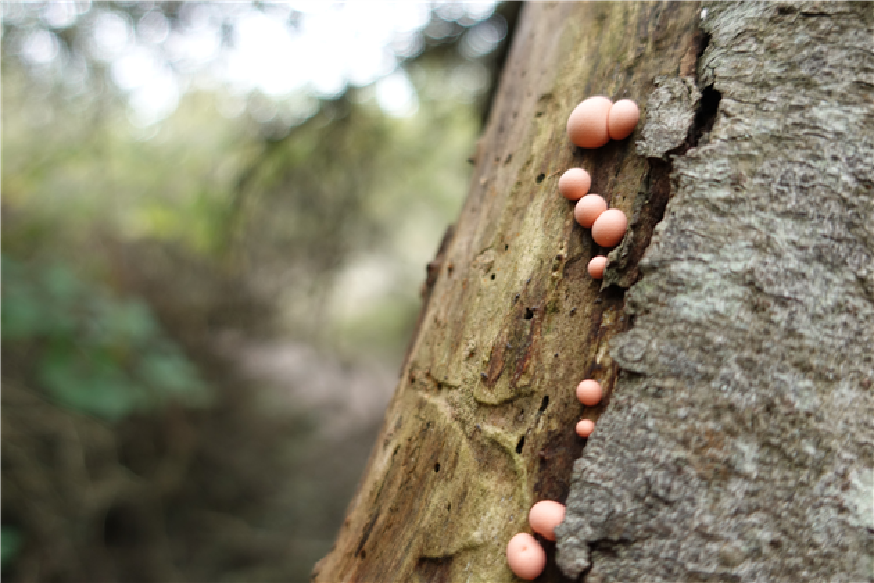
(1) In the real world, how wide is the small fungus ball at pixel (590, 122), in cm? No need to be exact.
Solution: around 1 cm
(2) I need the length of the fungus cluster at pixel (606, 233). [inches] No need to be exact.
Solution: around 4 in
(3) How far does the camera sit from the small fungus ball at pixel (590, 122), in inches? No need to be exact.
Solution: around 5 in
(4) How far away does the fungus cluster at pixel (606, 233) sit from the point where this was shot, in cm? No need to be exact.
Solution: around 12 cm
